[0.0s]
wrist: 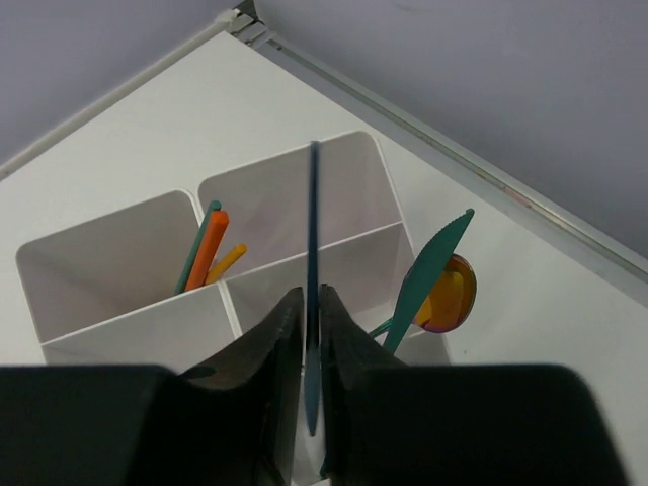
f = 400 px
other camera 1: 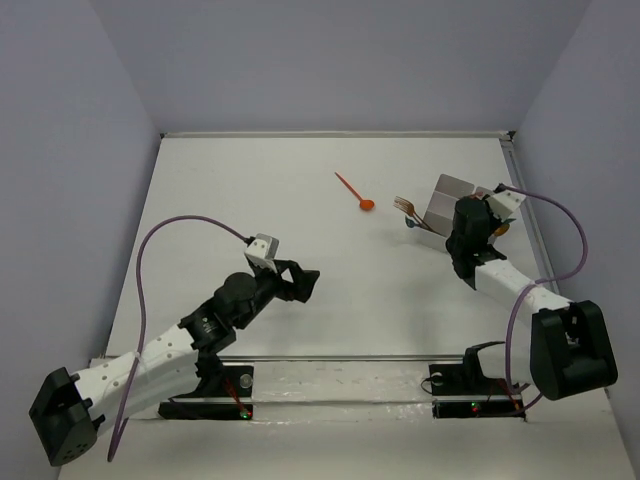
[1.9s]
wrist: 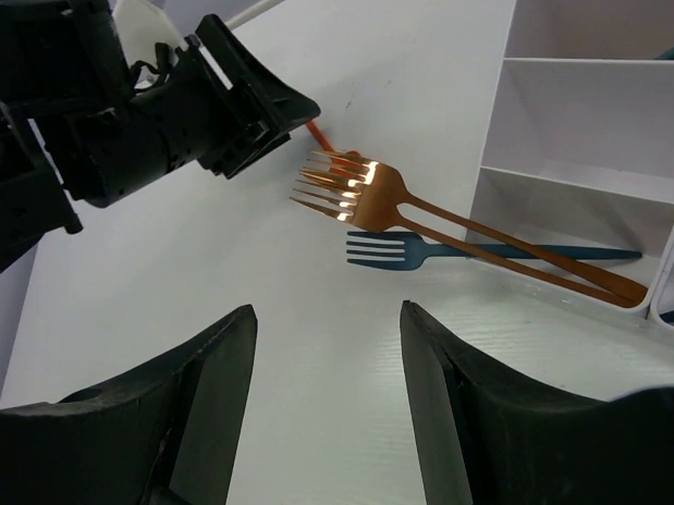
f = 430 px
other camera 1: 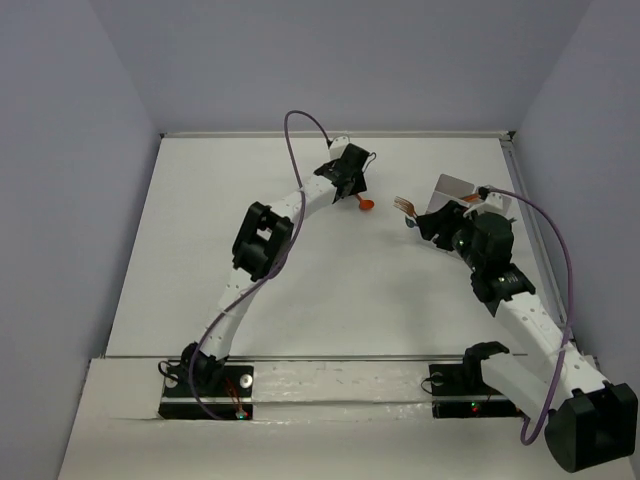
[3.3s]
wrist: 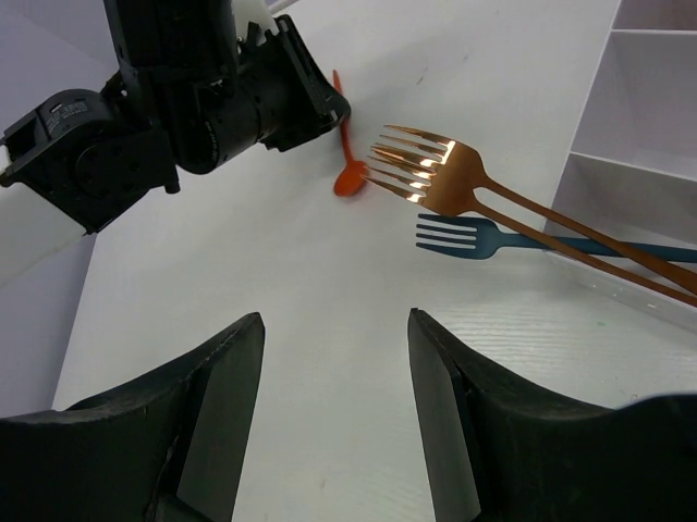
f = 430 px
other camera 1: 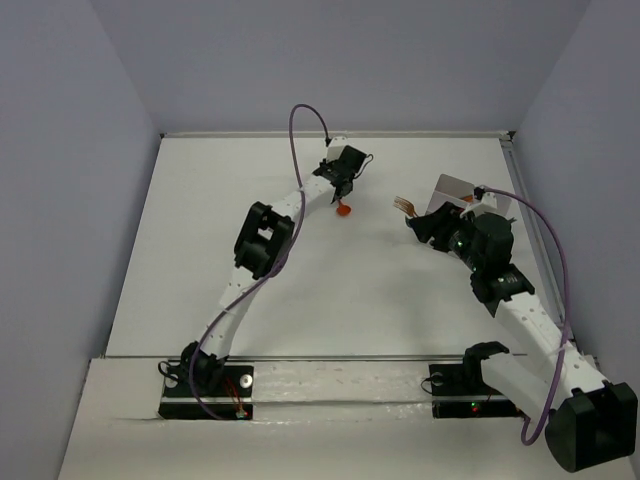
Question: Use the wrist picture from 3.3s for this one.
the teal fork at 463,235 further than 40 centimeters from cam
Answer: no

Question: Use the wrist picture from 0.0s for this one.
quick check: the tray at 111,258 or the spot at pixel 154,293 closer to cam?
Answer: the tray at 111,258

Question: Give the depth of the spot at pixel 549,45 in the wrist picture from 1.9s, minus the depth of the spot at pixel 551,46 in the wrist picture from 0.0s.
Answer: -3.8 centimeters

